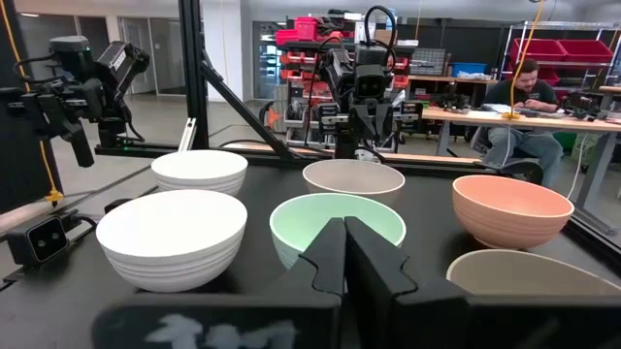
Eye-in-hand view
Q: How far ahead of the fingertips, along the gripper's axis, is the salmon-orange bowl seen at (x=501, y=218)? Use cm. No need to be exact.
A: 26 centimeters
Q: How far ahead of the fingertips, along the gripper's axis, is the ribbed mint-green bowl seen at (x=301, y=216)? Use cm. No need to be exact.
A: 25 centimeters
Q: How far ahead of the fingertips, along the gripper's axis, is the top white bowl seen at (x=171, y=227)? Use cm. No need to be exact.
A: 25 centimeters
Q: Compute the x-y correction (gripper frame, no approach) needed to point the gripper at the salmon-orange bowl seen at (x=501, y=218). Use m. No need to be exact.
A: 0.23 meters right, 0.14 meters down
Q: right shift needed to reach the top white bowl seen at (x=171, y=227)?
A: Nope
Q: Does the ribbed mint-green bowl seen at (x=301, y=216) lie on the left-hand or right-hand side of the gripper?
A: Left
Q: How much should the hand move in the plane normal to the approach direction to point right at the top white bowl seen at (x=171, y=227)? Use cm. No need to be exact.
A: 19 centimeters left, 14 centimeters down
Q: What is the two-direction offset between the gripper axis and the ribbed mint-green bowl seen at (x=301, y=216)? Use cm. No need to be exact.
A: 2 centimeters left, 13 centimeters down
